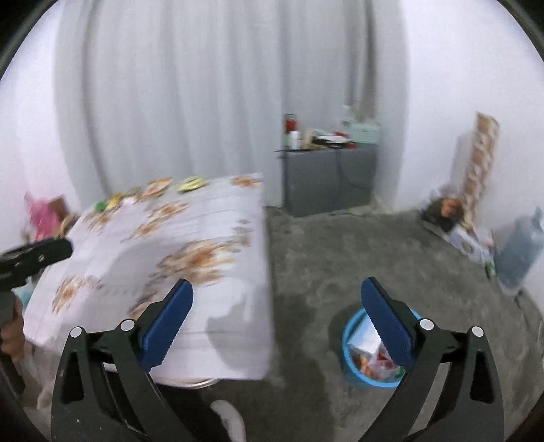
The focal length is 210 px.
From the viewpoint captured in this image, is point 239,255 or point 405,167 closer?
point 239,255

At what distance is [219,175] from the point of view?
1.17 metres

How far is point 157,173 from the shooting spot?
1.10 m

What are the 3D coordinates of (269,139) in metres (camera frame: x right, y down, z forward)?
(-0.044, -0.473, 1.105)

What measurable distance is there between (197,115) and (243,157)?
0.37 m

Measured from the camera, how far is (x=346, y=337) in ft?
1.43

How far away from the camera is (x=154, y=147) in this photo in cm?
102.1

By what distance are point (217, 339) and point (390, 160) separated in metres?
1.30

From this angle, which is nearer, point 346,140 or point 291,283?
point 291,283

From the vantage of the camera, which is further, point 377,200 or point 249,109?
point 377,200

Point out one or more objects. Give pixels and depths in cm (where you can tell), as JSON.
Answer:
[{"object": "light shoe", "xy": [228, 418]}, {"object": "blue trash basket", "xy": [360, 381]}, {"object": "water bottle", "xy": [517, 255]}, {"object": "table", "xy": [190, 221], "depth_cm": 40.7}, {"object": "grey cabinet", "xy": [330, 180], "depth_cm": 113.2}]

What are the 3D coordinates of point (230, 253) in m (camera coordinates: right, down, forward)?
(-0.072, 0.044, 0.318)

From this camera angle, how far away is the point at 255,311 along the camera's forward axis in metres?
0.25

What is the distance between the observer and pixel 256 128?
3.482 ft

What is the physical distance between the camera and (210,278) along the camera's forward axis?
272 mm

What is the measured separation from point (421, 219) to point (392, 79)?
35.29 inches

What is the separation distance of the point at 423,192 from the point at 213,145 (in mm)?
1364

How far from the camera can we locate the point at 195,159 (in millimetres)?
1113
